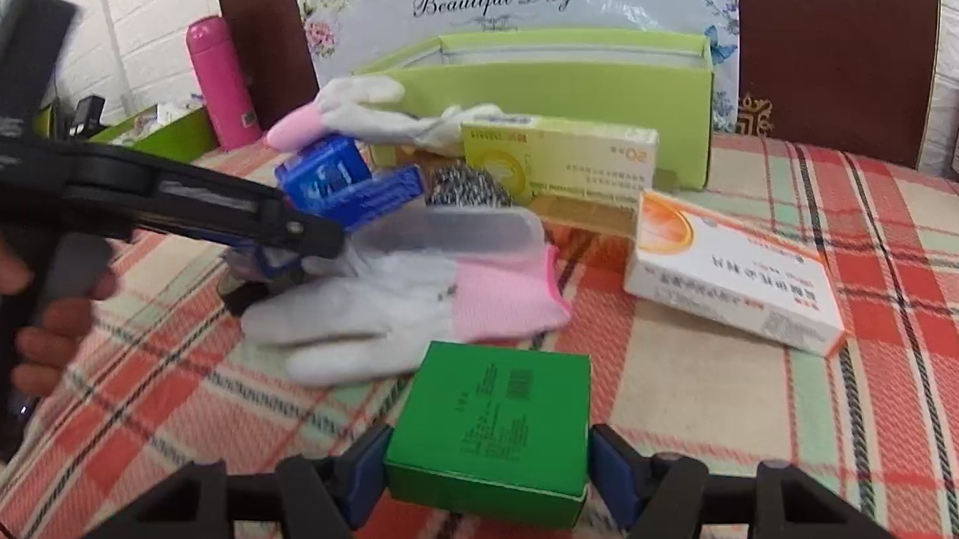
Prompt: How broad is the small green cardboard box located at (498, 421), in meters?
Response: Around 0.049m

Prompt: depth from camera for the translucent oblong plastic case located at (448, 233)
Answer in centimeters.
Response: Around 27.0cm

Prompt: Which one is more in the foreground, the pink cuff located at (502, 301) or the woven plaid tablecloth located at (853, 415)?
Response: The woven plaid tablecloth

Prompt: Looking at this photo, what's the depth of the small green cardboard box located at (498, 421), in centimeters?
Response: Around 12.6cm

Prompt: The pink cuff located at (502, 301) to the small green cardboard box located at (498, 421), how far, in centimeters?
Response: Around 12.5cm

